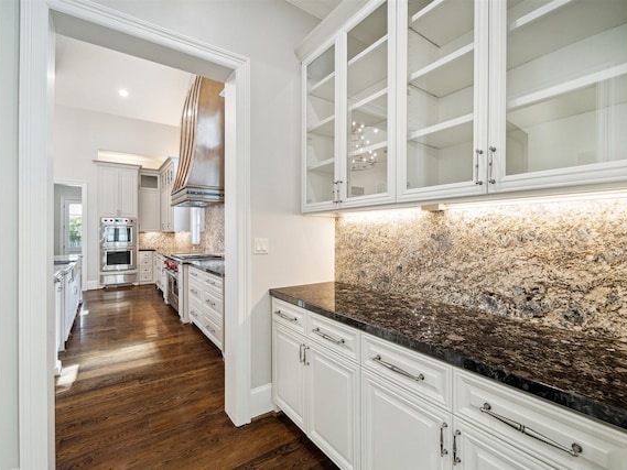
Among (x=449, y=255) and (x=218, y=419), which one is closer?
(x=449, y=255)

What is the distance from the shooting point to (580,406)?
738 millimetres

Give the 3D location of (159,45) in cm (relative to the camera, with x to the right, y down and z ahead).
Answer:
(-92, -113, 180)

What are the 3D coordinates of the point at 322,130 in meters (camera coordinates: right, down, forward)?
(0.07, -0.77, 2.17)

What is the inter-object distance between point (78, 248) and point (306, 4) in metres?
8.55

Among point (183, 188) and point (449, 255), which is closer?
point (449, 255)

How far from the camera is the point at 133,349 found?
3.37 m

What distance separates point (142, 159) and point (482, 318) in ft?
28.5

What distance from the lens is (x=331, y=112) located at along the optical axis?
2.09 metres

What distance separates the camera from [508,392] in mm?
891

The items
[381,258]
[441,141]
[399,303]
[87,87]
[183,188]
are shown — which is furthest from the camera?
[87,87]

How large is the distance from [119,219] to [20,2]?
6.31 meters

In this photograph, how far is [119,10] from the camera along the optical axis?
1.65 metres

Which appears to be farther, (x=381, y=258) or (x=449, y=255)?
(x=381, y=258)

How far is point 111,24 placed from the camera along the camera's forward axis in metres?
1.63

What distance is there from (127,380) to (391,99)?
3.12m

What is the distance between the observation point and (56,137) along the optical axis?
21.1 ft

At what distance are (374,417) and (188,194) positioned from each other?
3.24 meters

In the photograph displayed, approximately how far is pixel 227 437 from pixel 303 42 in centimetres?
280

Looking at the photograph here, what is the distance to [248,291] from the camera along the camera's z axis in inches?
82.3

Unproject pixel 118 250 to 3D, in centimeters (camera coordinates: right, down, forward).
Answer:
(-442, 35, 687)

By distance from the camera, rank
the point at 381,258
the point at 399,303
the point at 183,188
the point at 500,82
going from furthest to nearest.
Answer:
the point at 183,188 → the point at 381,258 → the point at 399,303 → the point at 500,82

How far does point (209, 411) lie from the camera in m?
2.23
